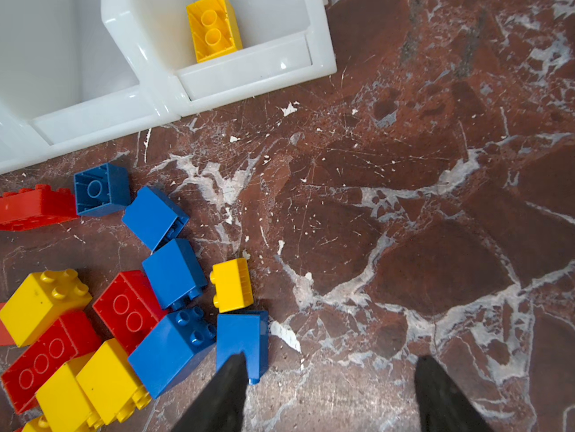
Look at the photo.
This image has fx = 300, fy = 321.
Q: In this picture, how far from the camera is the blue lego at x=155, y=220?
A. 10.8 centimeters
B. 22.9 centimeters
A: B
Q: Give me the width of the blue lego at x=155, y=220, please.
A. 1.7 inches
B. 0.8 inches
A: A
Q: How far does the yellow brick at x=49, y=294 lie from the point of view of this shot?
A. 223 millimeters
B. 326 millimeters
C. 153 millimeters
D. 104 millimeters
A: A
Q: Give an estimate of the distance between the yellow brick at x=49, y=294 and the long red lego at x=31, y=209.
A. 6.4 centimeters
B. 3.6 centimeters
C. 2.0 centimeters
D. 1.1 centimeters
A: A
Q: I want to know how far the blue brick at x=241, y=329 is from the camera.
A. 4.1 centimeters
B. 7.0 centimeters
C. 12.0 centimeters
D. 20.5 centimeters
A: D
